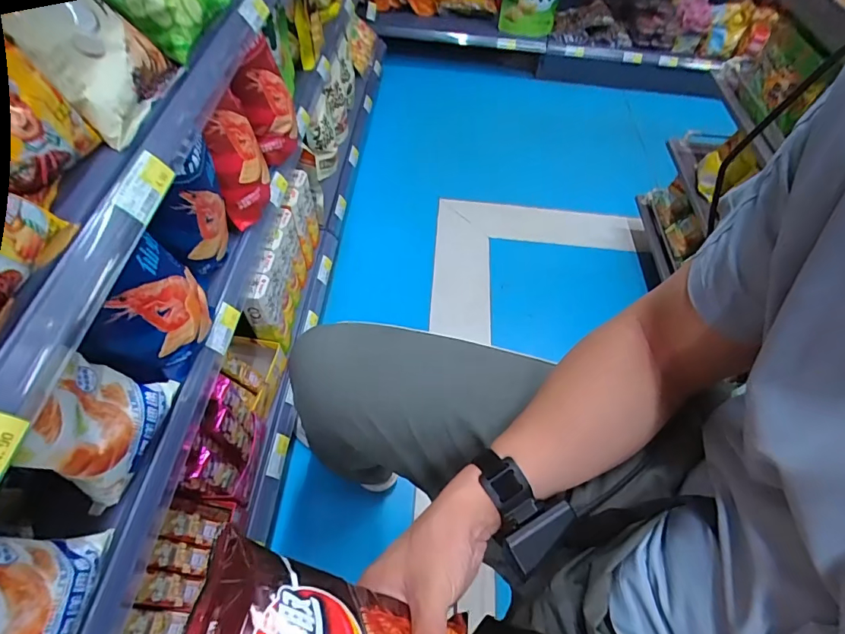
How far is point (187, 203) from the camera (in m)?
0.626
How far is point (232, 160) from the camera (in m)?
0.706
